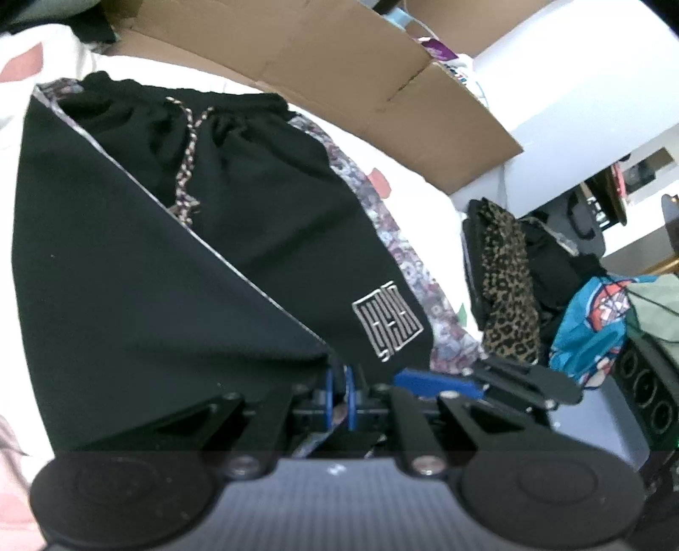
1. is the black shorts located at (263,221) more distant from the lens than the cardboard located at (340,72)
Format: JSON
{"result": false}
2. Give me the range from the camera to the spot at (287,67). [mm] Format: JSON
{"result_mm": 401}
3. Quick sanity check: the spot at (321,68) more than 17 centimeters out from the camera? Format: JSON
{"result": true}
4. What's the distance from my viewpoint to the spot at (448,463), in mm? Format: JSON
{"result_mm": 56}
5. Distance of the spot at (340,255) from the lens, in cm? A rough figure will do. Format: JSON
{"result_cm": 36}
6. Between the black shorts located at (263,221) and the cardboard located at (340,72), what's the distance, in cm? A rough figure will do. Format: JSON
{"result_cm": 30}
